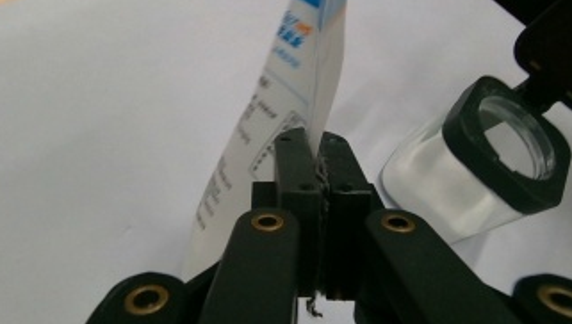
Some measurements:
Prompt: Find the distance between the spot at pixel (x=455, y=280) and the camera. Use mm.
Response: It's roughly 62 millimetres from the lens.

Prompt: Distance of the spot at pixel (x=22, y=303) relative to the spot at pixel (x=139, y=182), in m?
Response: My estimate is 0.078 metres.

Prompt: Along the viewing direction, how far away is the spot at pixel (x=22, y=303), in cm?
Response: About 16.8 centimetres from the camera.

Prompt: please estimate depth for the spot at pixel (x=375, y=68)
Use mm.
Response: Around 344 millimetres.

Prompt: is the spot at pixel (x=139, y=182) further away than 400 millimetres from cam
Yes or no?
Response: no

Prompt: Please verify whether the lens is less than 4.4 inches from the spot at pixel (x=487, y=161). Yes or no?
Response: no

